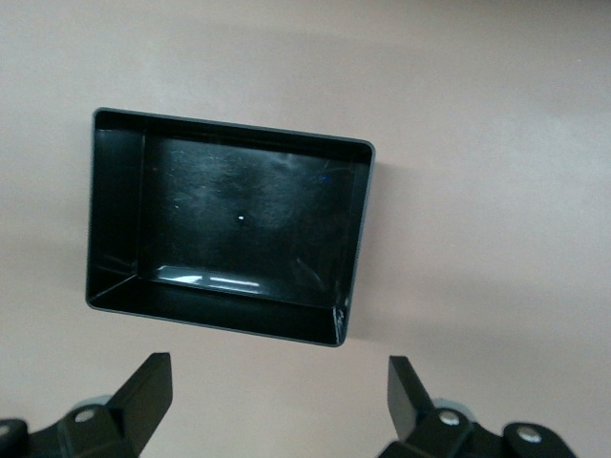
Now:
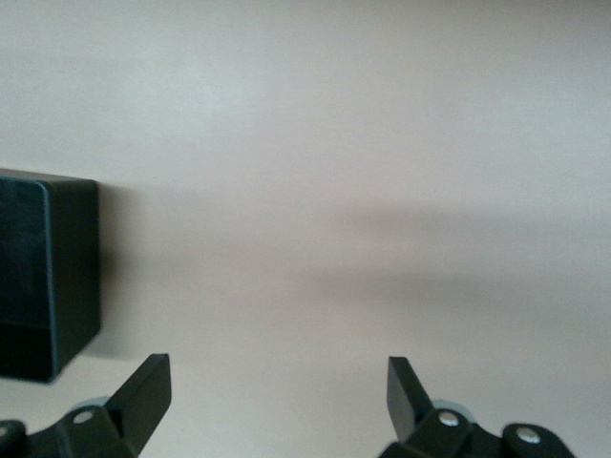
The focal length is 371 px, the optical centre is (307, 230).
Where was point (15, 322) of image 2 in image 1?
out of view
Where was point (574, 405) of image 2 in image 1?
[381, 362]
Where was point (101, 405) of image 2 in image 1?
on the gripper
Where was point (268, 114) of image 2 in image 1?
[123, 60]
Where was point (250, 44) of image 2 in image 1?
out of view
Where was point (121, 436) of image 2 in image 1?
on the gripper
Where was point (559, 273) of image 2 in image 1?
[370, 234]
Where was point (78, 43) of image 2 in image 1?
out of view
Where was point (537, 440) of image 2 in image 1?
on the gripper
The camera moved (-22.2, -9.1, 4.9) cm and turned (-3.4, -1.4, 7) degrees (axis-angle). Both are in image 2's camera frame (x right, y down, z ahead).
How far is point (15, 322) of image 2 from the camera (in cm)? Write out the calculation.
Same point in image 1: out of view, so can't triangulate
Depth by eye ≈ 51.9 cm
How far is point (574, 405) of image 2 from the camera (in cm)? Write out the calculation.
Same point in image 1: (381, 362)
Lens distortion: small
Corrected for the turn = (381, 362) rotated by (3.4, 1.4, -7) degrees = (403, 328)
Disparity in x = 403 - 574 = -171 px
Pixels from centre = 403 - 307 = 96 px
Depth = (focal length × move right - pixels from centre × move ahead) / disparity = (371 × (-22.2) - 96 × 4.9) / (-171) = (-8236.2 - 470.4) / (-171) = -8706.6 / (-171) = 50.9 cm
